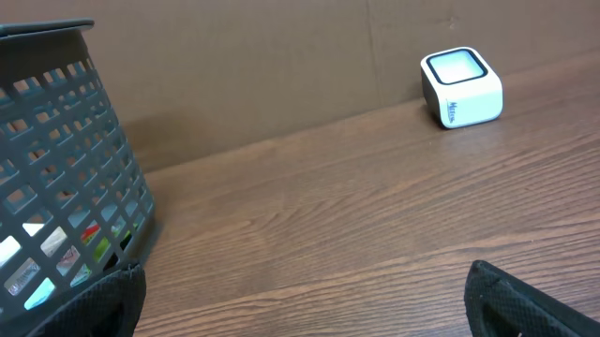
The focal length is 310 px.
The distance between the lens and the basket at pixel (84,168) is 12.0 inches.
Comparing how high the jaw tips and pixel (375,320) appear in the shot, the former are higher.
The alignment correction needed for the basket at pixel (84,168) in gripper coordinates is 8.6 inches to the left and 2.4 inches down.
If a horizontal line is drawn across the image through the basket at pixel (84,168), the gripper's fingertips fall below it.
